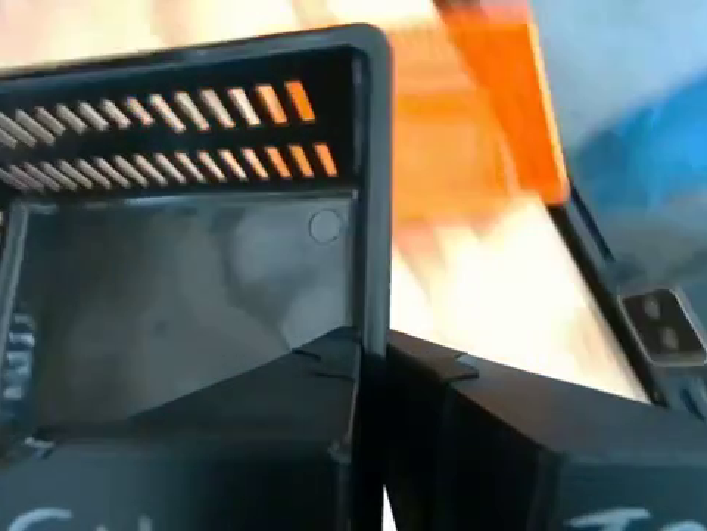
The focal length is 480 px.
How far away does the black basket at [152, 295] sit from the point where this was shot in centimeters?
16.9cm

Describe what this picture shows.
A black plastic basket with slotted sides is held by a dark gripper above a bright, blurry surface, with an orange object behind it.

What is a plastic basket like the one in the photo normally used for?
Holding and storing small items

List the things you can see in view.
A black slotted basket, two dark gripper fingers, a blurry orange object, a pale surface and a blurry blue shape.

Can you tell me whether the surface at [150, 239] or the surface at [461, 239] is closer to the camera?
The surface at [150, 239]

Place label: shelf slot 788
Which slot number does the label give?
Slot 788

